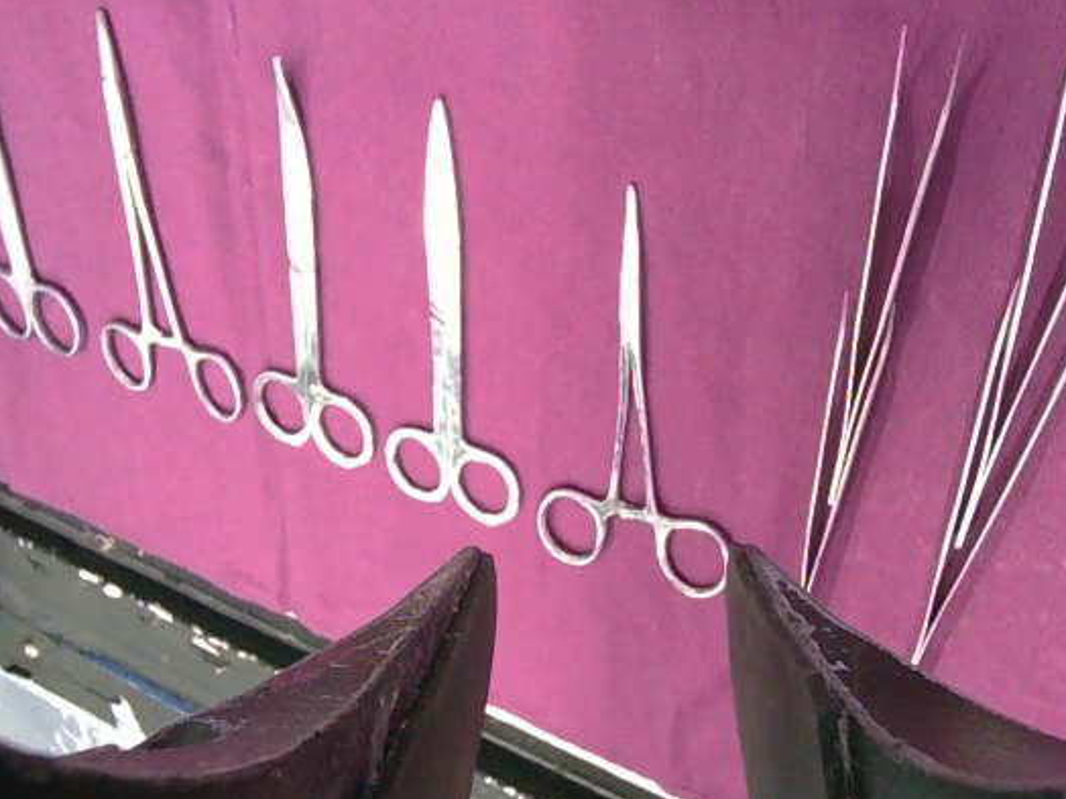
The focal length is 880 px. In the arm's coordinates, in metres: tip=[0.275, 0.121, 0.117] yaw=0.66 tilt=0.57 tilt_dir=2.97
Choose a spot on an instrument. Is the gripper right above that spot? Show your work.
Instrument: pixel (605, 507)
Spot straight below the gripper: (770, 363)
Offset right in the picture ≈ -0.049 m
Offset up in the picture ≈ -0.057 m
Picture right, in the arm's axes = (cos(yaw), sin(yaw)) = (cos(0.66), sin(0.66)) = (0.790, 0.613)
Picture up, in the arm's axes = (-sin(yaw), cos(yaw)) = (-0.613, 0.790)
Move = offset right × picture right + offset up × picture up = -0.049 × (0.790, 0.613) + (-0.057) × (-0.613, 0.790) = (-0.004, -0.075) m
New position = tip + move = (0.275, 0.121) + (-0.004, -0.075) = (0.271, 0.046) m
Length of the move = √((-0.004)² + (-0.075)²) = 0.075 m
Lined up (within 0.02 m)? 0.075 ≥ 0.02, so no
